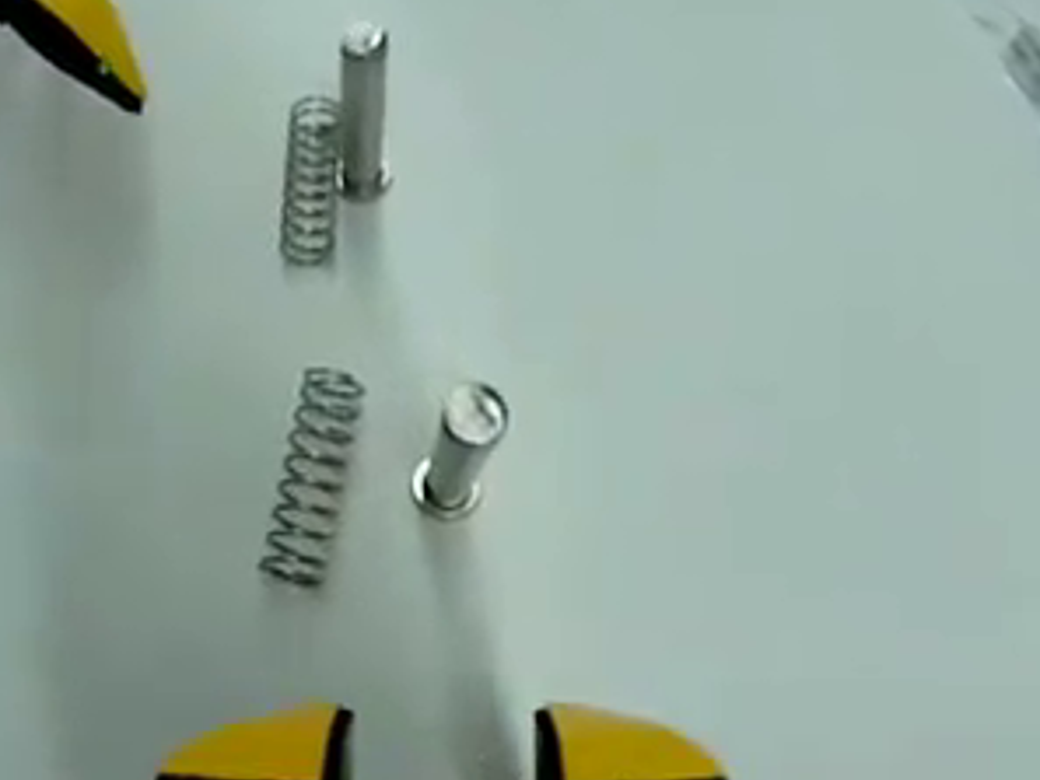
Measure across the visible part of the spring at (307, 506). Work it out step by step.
True span ≈ 5.5 cm
Edges: (290, 583), (338, 368)
Span in pixels = sqrt((338 - 290)^2 + (583 - 368)^2) = 220 px
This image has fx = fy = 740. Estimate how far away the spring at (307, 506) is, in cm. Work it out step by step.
Depth = focal length * true span / span in pixels = 740 * 5.5 / 220 = 18.5 cm
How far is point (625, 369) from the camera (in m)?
0.201
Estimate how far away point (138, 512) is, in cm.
17.2
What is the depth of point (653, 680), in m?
0.169
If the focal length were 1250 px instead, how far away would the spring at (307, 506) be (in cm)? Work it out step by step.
Depth = focal length * true span / span in pixels = 1250 * 5.5 / 220 = 31.2 cm
